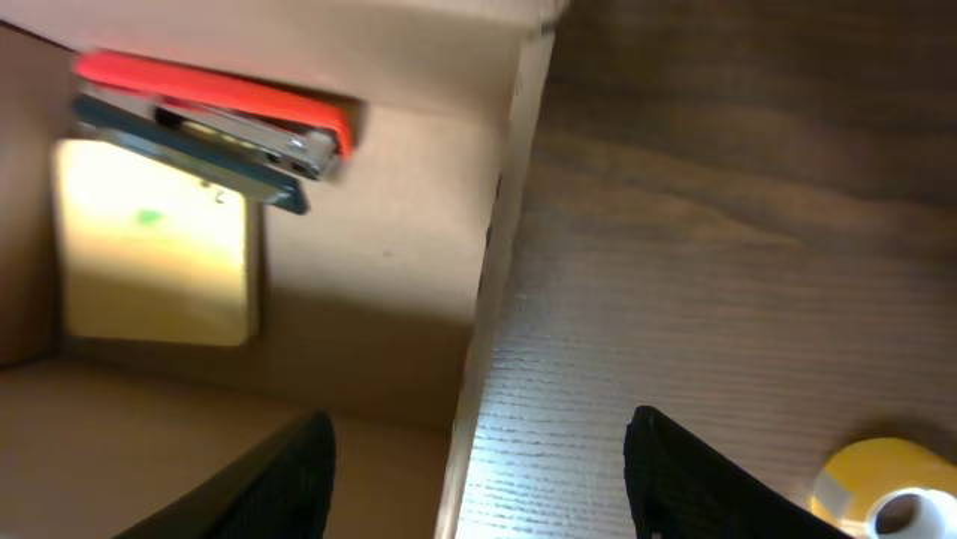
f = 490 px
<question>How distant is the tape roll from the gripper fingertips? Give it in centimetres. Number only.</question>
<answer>18.2</answer>
